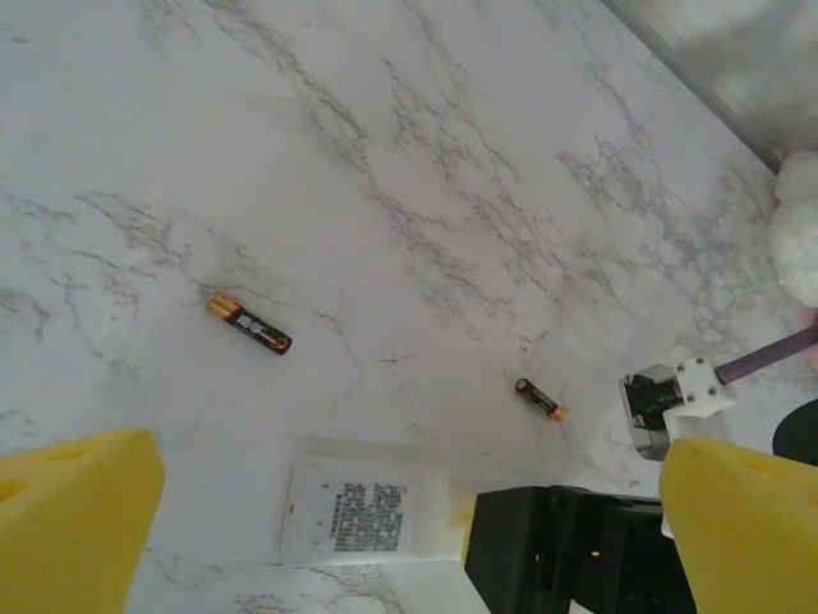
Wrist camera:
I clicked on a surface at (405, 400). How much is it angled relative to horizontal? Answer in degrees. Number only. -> 0
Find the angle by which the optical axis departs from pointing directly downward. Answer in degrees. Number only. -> 33
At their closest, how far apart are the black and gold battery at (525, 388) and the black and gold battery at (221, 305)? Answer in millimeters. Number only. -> 156
